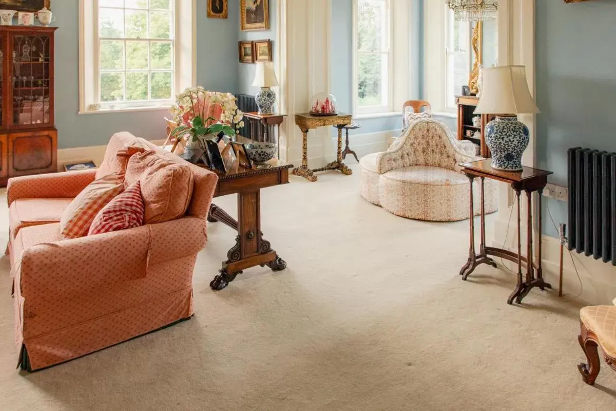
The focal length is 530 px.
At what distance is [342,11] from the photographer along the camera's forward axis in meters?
7.69

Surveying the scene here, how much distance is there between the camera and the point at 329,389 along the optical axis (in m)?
2.43

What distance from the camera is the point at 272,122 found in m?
6.81

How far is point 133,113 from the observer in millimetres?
7453

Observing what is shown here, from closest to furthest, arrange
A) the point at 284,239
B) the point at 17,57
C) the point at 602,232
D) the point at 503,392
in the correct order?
the point at 503,392, the point at 602,232, the point at 284,239, the point at 17,57

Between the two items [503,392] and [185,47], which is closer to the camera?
[503,392]

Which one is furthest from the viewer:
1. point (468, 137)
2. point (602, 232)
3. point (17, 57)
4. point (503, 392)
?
point (468, 137)

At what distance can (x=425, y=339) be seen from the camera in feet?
9.41

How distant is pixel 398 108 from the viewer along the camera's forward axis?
8805 millimetres

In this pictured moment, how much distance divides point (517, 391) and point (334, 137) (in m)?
5.88

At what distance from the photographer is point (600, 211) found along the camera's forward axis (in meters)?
3.01

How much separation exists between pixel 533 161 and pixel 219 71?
5.55 metres

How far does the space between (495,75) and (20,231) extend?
303 centimetres

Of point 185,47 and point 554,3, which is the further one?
point 185,47

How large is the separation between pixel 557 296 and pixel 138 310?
2555 mm

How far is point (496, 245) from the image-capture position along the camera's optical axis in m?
3.92

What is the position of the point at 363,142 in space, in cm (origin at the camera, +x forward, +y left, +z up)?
(841, -89, 100)

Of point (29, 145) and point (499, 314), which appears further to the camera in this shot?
point (29, 145)

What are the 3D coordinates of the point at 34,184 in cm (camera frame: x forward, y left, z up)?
(392, 203, 15)

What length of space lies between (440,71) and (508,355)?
258 inches

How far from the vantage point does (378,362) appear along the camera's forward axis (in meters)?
2.65

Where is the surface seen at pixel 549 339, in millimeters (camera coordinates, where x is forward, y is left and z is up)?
(2844, -1295, -719)

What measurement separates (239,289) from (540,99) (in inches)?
91.8
